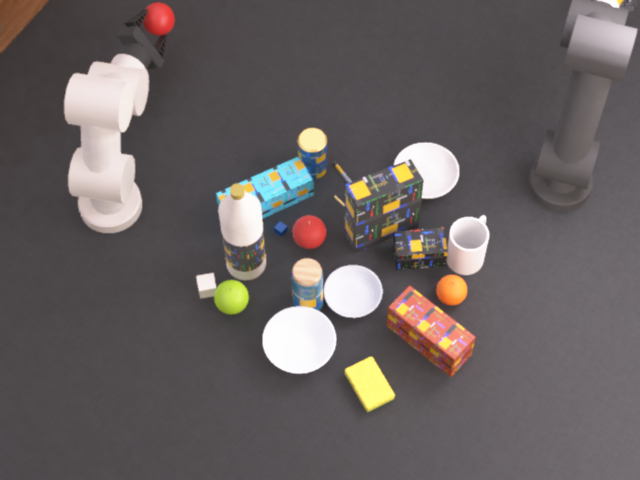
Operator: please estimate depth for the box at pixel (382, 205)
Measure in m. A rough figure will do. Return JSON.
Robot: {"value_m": 2.7}
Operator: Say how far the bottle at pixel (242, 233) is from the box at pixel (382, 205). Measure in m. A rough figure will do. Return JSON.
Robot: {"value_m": 0.3}
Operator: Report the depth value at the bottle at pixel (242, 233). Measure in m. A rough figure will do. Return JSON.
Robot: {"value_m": 2.6}
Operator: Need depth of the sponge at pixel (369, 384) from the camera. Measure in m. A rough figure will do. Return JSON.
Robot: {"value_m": 2.7}
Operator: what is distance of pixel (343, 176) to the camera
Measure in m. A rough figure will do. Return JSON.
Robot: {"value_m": 2.9}
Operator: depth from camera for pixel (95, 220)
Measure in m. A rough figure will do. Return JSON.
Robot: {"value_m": 2.9}
